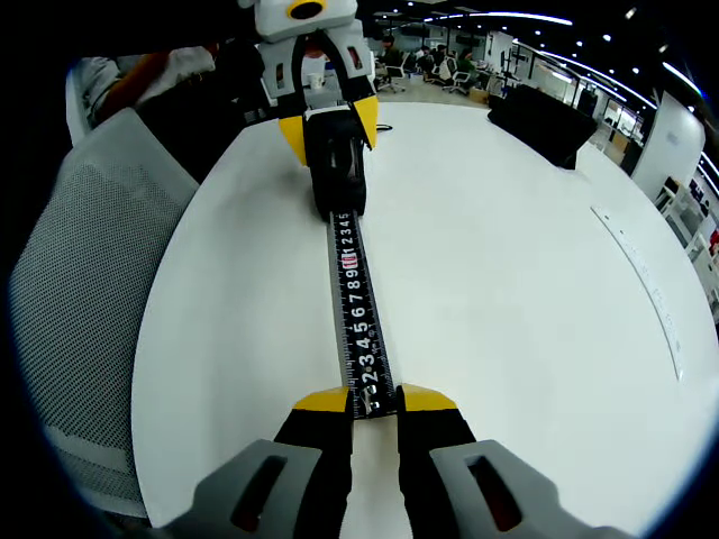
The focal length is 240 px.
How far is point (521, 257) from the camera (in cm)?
17.8
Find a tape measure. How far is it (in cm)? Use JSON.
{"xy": [367, 376], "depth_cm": 12.0}
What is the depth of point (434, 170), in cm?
25.9
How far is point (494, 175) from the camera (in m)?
0.257
